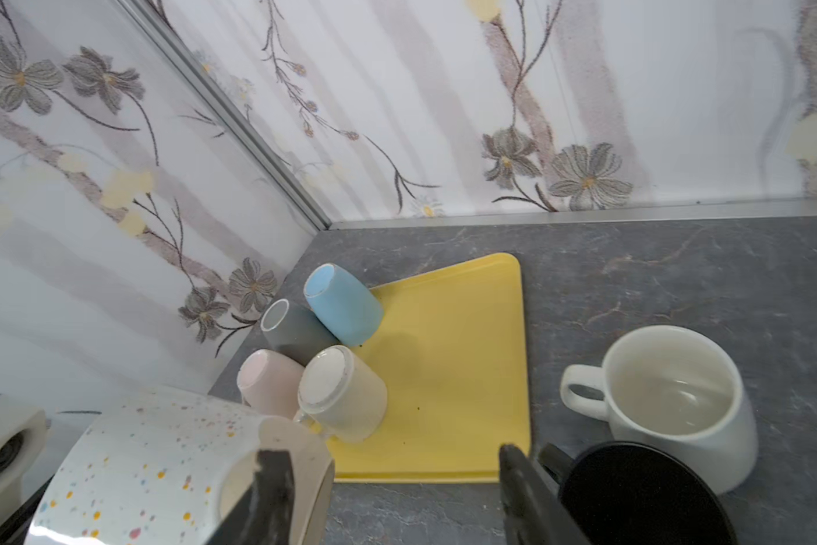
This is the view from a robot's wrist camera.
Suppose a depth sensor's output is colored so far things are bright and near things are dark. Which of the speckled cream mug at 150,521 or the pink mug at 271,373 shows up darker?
The speckled cream mug.

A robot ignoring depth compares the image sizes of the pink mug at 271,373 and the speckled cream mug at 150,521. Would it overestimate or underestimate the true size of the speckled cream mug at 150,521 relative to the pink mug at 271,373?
Overestimate.

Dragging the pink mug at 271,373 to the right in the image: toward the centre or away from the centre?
Toward the centre.

